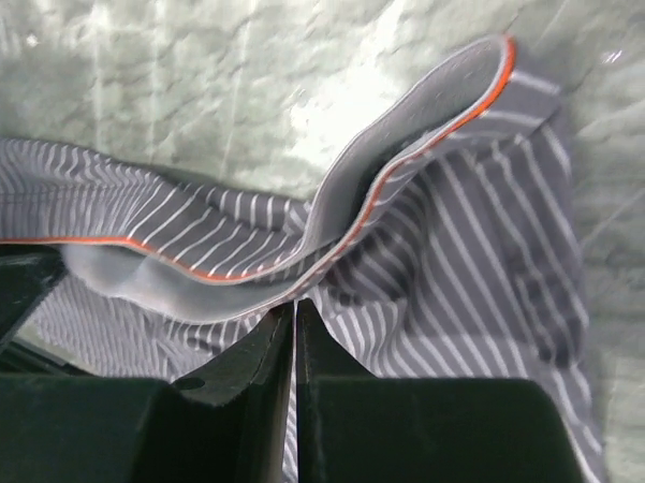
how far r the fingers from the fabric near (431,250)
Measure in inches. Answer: 2 inches.
